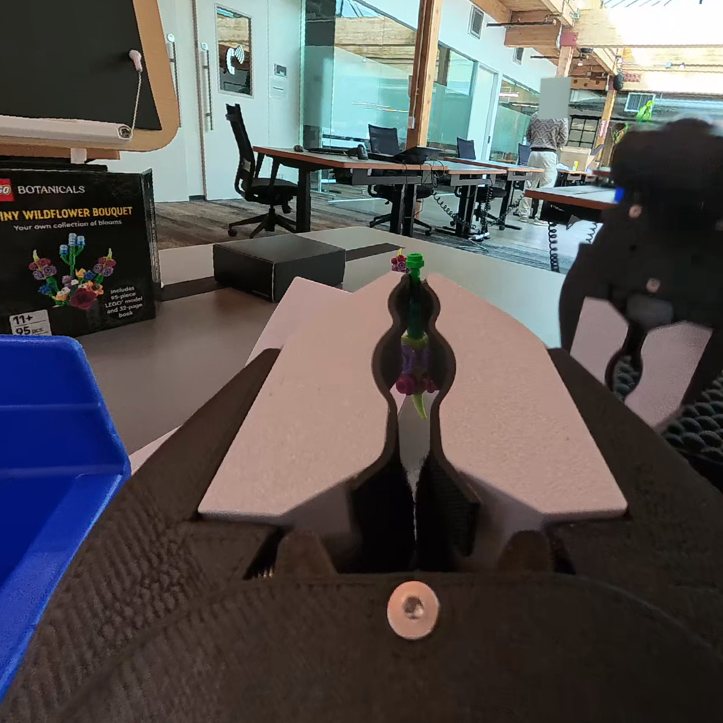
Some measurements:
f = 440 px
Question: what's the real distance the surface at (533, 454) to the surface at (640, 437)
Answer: The distance separating the surface at (533, 454) and the surface at (640, 437) is roughly 1.9 cm.

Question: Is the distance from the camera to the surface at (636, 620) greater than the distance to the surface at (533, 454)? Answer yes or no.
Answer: No

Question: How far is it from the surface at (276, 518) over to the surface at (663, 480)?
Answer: Straight-line distance, the surface at (276, 518) to the surface at (663, 480): 5.9 cm.

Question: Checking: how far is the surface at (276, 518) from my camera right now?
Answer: The surface at (276, 518) is at a depth of 6.8 cm.

